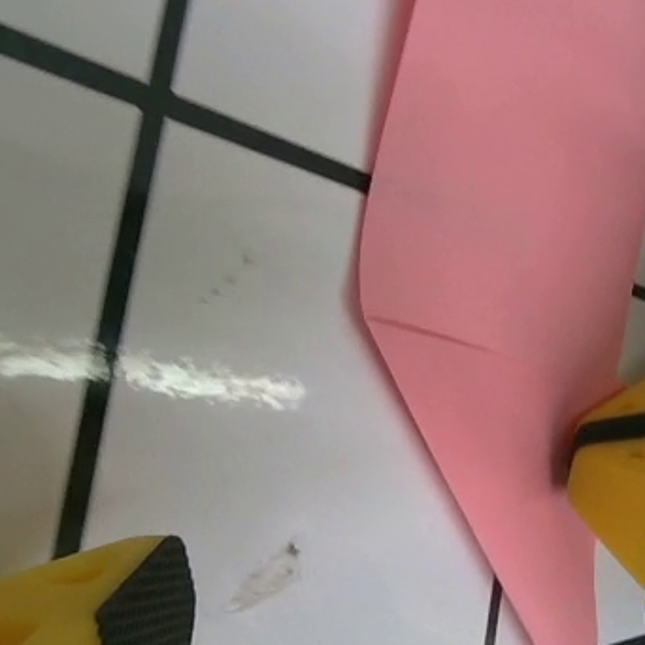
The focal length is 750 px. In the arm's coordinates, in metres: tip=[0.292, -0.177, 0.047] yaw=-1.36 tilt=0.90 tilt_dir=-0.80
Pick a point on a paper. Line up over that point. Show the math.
Paper: pixel (523, 127)
Going straight down, the gripper lands at: (244, 506)
Offset right in the image ≈ 0.072 m
Offset up in the image ≈ 0.070 m
Image right, in the arm's axes = (cos(yaw), sin(yaw)) = (cos(-1.36), sin(-1.36)) = (0.209, -0.978)
Image up, in the arm's axes = (-sin(yaw), cos(yaw)) = (0.978, 0.209)
Move = offset right × image right + offset up × image up = 0.072 × (0.209, -0.978) + 0.070 × (0.978, 0.209) = (0.084, -0.056) m
Target = tip + move = (0.292, -0.177) + (0.084, -0.056) = (0.376, -0.233) m
Distance to move = √(0.084² + (-0.056)²) = 0.101 m
Lined up before moving (within 0.02 m)? 0.101 ≥ 0.02, so no
